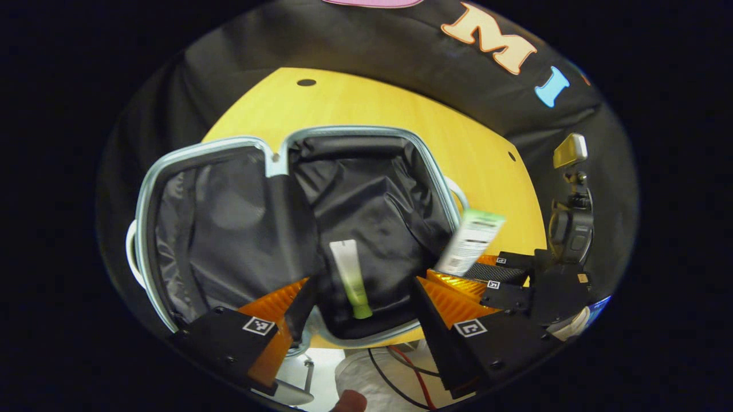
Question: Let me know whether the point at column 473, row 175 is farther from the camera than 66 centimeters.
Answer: No

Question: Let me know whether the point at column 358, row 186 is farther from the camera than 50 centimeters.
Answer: No

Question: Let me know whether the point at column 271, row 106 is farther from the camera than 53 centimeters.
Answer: No

